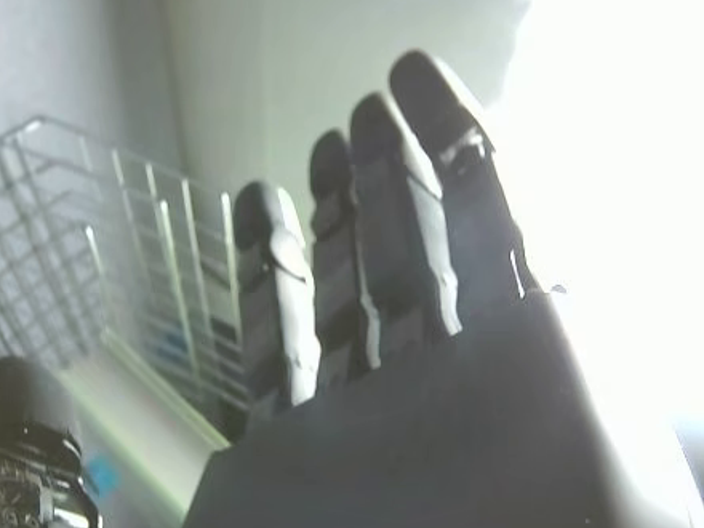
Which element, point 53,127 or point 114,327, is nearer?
point 53,127

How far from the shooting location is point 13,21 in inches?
11.54

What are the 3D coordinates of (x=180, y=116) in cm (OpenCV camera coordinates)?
(-15.1, -13.0, 45.4)

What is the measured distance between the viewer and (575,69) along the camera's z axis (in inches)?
13.90

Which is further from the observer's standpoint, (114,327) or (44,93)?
(114,327)

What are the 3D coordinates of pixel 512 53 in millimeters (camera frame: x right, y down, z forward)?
(107, -141, 357)

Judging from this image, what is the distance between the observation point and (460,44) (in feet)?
1.187

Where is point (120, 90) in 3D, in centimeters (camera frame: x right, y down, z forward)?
(-17.1, -12.9, 38.3)

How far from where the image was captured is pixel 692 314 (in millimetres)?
462

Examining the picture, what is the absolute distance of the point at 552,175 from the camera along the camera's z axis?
0.404m

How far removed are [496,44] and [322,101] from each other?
13.5 cm

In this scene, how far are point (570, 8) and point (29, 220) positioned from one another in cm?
37.8

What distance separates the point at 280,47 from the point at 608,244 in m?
0.305

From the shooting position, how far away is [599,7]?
328 millimetres

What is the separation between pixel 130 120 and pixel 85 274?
128 mm

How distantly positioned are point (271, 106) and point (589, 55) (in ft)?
0.774

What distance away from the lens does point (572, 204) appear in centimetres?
41.6

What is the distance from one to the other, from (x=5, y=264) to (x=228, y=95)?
213 mm

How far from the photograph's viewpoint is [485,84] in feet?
1.222

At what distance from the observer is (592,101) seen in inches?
14.29
